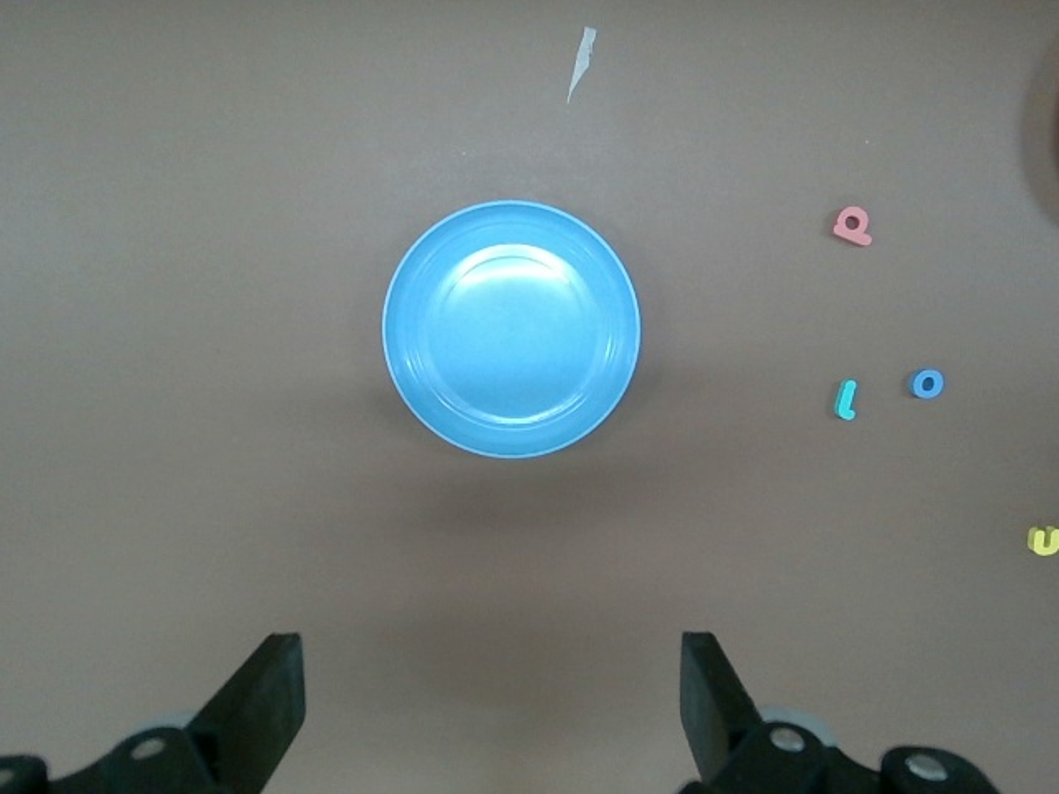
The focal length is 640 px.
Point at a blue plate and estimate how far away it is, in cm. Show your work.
Pixel: (513, 313)
Opposite edges: (420, 238), (601, 419)
Apparent span = √((601 − 420)² + (419 − 238)²) = 256 px
Real span ≈ 19.7 cm
Depth = focal length × real span / apparent span = 640 × 19.7 / 256 = 49.2 cm
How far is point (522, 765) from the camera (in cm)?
59.5
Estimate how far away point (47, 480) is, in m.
0.54
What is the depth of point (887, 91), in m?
0.48
